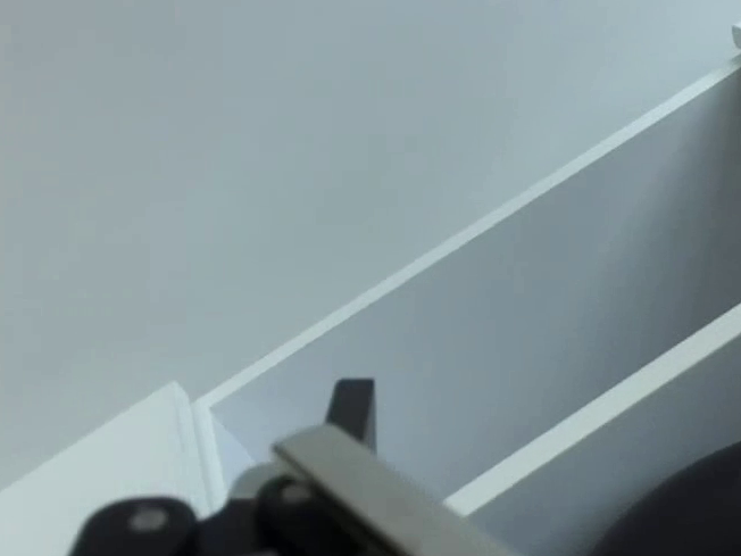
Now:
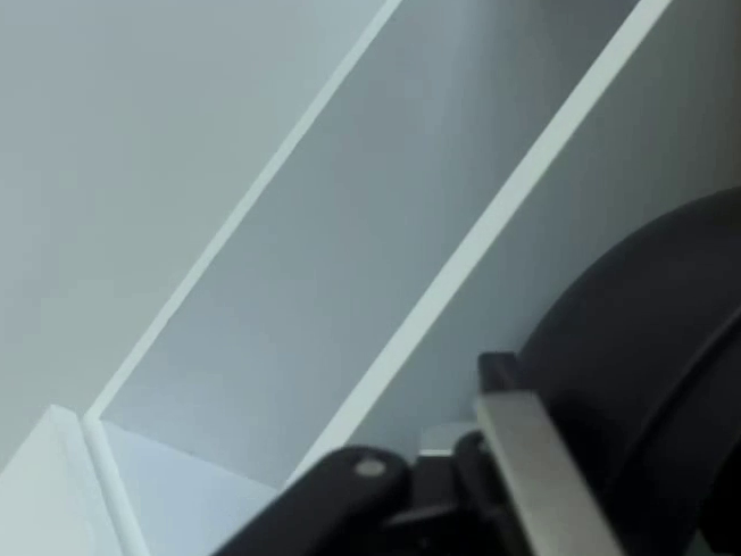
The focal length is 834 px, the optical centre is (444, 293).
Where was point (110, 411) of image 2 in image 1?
[221, 404]
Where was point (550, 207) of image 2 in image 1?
[711, 377]
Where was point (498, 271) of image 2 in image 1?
[648, 414]
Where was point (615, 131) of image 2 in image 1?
out of view
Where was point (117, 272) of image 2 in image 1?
[254, 285]
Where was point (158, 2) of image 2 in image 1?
[391, 77]
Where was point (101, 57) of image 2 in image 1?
[327, 103]
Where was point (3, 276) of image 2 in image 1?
[162, 253]
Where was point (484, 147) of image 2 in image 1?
[620, 298]
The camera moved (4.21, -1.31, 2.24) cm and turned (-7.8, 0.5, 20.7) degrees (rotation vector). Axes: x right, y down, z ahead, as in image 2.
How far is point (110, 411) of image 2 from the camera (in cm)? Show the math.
Match in image 1: (221, 404)
Lens distortion: small
Without the rotation = (221, 404) rotated by (7.8, -0.5, -20.7) degrees = (250, 364)
Disparity in x = 250 - 110 = 140 px
Pixels from centre = 250 - 444 = -194 px
Depth = (focal length * move right - pixels from centre * move ahead) / disparity = (834 * 4.21 - (-194) * 2.24) / 140 = (3511.14 - (-434.56)) / 140 = 3945.7 / 140 = 28.2 cm
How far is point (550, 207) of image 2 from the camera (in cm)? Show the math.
Match in image 1: (711, 377)
Lens distortion: small
Without the rotation = (711, 377) rotated by (7.8, -0.5, -20.7) degrees = (696, 167)
Disparity in x = 696 - 550 = 146 px
Pixels from centre = 696 - 444 = 252 px
Depth = (focal length * move right - pixels from centre * move ahead) / disparity = (834 * 4.21 - 252 * 2.24) / 146 = (3511.14 - 564.48) / 146 = 2946.66 / 146 = 20.2 cm
